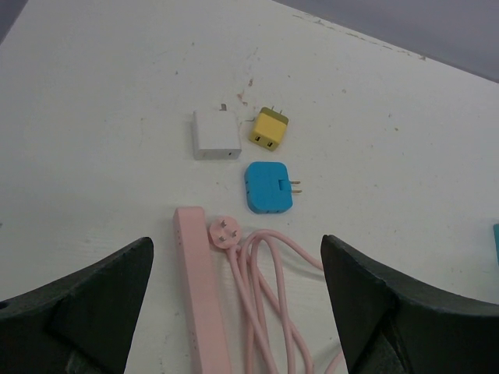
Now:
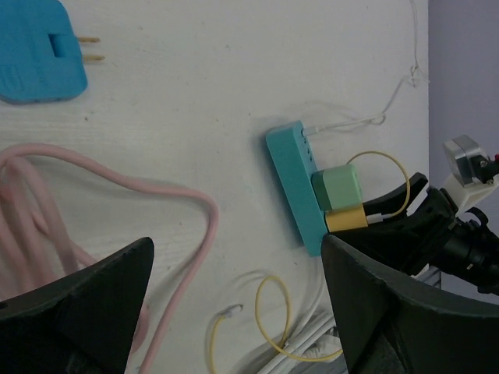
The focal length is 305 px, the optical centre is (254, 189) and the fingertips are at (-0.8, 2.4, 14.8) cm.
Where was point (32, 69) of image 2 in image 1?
[269, 195]
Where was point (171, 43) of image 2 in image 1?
[339, 184]
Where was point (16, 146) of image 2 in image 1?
[258, 230]
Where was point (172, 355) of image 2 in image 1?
out of view
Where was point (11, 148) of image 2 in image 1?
[256, 231]
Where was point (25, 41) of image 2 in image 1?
[268, 183]
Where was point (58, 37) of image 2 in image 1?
[282, 181]
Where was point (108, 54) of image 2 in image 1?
[303, 190]
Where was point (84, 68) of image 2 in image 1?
[291, 196]
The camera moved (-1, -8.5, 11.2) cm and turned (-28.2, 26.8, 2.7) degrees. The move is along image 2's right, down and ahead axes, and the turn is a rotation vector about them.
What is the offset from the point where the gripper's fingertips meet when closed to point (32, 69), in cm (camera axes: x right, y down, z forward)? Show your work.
In image 1: (269, 195)
Lens distortion: small
With the camera's turn undone = (269, 195) rotated by (28.2, -26.8, -2.7) degrees = (103, 25)
Disparity in x = 103 - 32 = 71 px
Pixels from centre = 103 - 254 = -151 px
Depth = (focal length × move right - pixels from centre × move ahead) / disparity = (305 × (-1) - (-151) × 11.2) / 71 = (-305 - (-1691.2)) / 71 = 1386.2 / 71 = 19.5 cm
Right of the camera ≈ -14.5 cm
Down from the camera ≈ -7.7 cm
From the fingertips = (right, down, depth) - fingertips = (-14.5, -7.7, 19.5) - (-0.8, 2.4, 14.8) = (-13.7, -10.1, 4.7) cm
Between the fingers? no
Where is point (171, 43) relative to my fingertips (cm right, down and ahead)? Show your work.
In image 1: (339, 184)
Lens distortion: small, but the shift is too small to rely on once the turn is undone
Depth by eye ≈ 26.6 cm
Right of the camera ≈ -7.3 cm
Down from the camera ≈ -12.9 cm
From the fingertips = (right, down, depth) - fingertips = (-7.3, -12.9, 26.6) - (-0.8, 2.4, 14.8) = (-6.5, -15.3, 11.8) cm
Between the fingers? no
